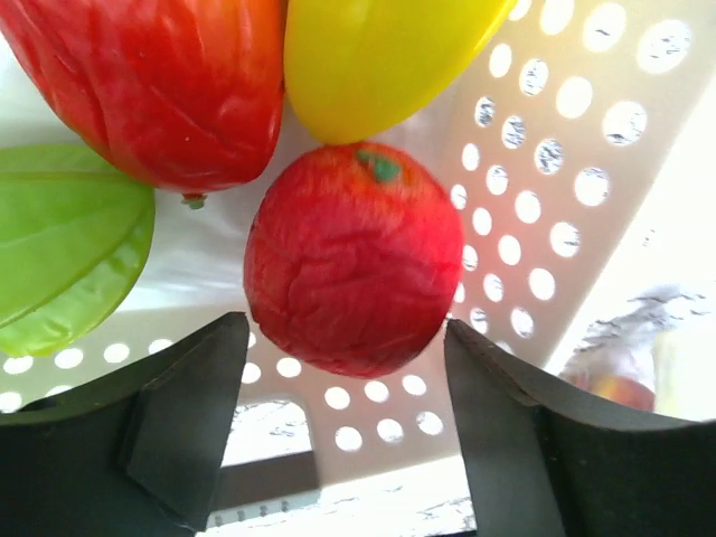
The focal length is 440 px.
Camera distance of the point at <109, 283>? Close to 0.116 meters.
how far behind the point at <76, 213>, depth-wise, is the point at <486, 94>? by 0.032 meters
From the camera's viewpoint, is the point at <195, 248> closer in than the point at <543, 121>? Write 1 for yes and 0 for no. 0
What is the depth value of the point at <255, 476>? Estimated at 0.131 meters.
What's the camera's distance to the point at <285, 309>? It's 0.113 meters away.
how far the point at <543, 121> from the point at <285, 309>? Close to 0.083 meters.
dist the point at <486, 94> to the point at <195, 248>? Around 0.115 meters.
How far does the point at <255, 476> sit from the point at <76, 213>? Looks like 0.088 meters.
